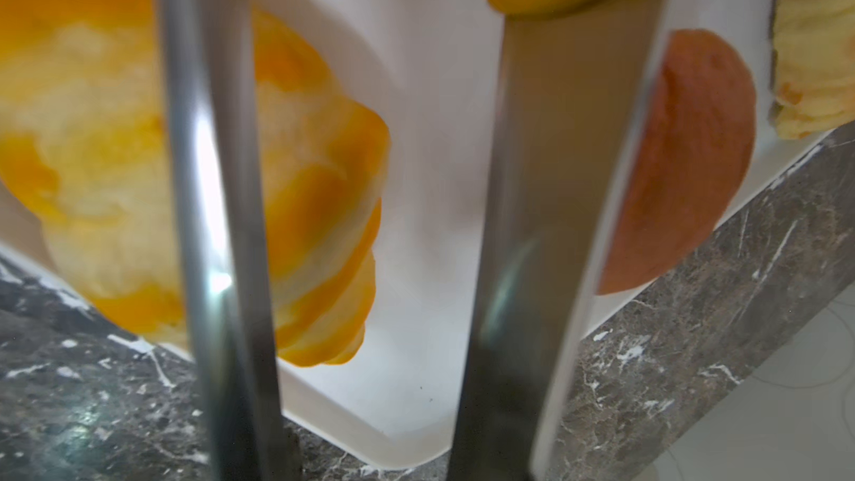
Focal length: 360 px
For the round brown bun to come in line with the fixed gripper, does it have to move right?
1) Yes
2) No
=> 2
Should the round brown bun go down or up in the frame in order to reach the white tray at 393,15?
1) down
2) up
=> 2
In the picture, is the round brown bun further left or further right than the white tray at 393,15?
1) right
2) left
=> 1
